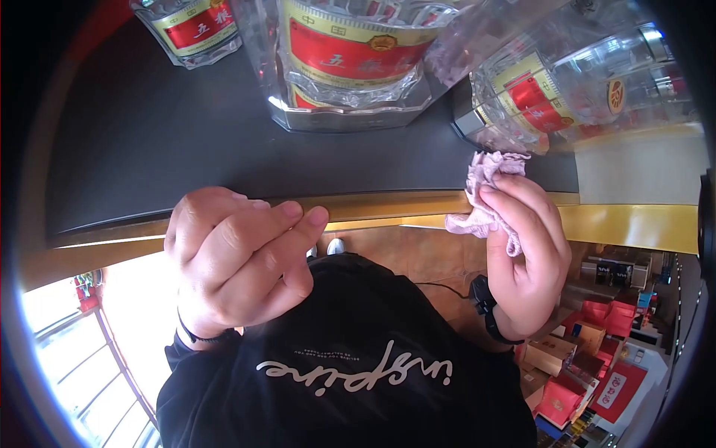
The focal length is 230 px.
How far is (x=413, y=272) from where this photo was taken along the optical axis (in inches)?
63.49

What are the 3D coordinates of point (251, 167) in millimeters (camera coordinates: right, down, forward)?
(-77, -38, 138)

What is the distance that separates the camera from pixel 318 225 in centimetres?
14.0

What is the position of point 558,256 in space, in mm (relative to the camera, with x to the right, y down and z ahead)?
(147, 24, 130)

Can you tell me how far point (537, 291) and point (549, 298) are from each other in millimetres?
23

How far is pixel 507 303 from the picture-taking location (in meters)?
0.175

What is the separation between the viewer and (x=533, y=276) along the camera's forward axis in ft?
0.460

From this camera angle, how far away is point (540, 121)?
0.398 feet

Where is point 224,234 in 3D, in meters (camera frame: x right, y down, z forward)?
(-0.064, 0.005, 0.089)

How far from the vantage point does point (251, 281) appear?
0.350ft

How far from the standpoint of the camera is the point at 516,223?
0.471 feet

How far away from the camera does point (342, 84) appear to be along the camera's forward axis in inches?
4.06

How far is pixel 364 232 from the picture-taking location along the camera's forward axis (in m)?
1.496
